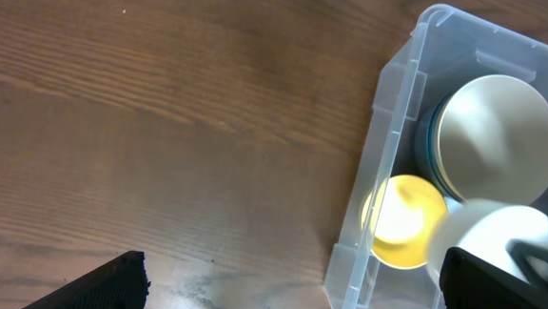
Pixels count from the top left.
The camera is separated from the surface at (464,195) by 396 mm.
The actual distance between the surface at (345,57) and the surface at (130,195) is close to 359 mm.
Seen from the camera, the surface at (264,278) lies at a depth of 424 mm.
Relative to the camera, the surface at (63,13) sits at a depth of 411 mm.
Of the surface at (446,199) and the surface at (345,57), the camera is closer to the surface at (446,199).
